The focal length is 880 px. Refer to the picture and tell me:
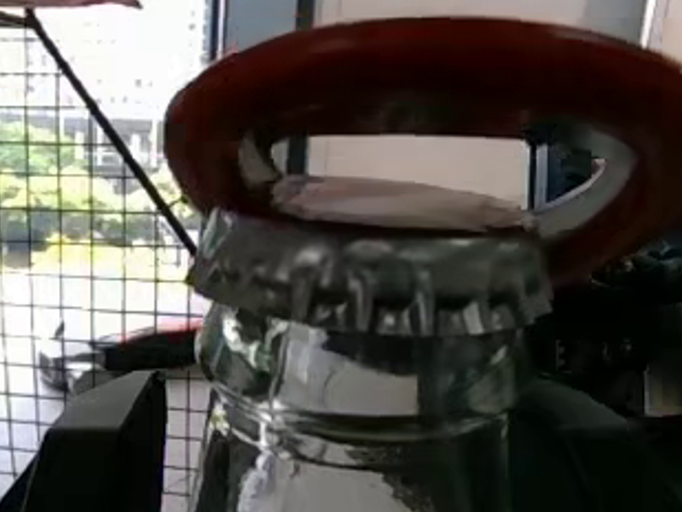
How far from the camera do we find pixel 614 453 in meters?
0.079

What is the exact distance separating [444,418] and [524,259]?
0.62 inches

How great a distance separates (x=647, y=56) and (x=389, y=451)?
3.9 centimetres

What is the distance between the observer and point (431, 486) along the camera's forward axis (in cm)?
7.9

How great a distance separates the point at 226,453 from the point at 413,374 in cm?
2.0

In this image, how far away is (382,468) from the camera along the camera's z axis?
78 mm

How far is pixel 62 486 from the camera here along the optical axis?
72 mm

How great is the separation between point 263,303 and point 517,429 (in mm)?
29

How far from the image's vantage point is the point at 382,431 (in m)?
0.078

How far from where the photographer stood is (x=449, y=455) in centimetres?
8.0

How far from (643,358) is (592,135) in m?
0.106

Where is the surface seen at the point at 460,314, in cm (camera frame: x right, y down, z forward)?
(1.0, 0.5, 7.3)

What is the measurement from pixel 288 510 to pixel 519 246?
31mm

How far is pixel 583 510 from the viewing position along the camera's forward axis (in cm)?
7.4

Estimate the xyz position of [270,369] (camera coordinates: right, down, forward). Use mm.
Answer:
(-6, 10, 78)

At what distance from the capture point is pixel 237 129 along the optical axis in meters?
0.062

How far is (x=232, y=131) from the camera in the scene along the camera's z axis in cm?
6.3

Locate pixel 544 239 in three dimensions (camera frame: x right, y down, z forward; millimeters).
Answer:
(17, -1, 77)
